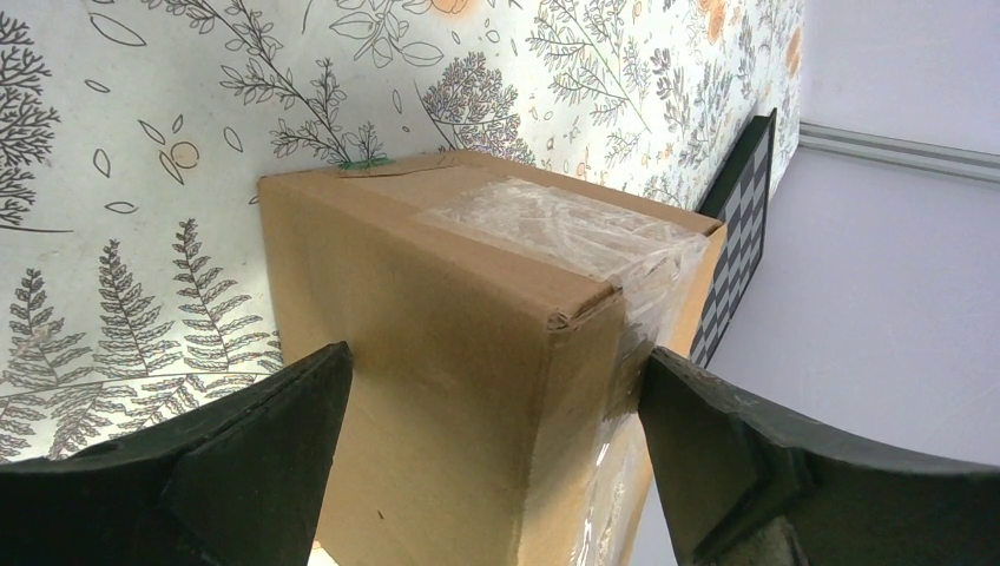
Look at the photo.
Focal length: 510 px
Question: Am I, at my fingertips, closer than 2 cm to the box at pixel (498, 276)? Write 1 for yes and 0 for no.
Answer: 0

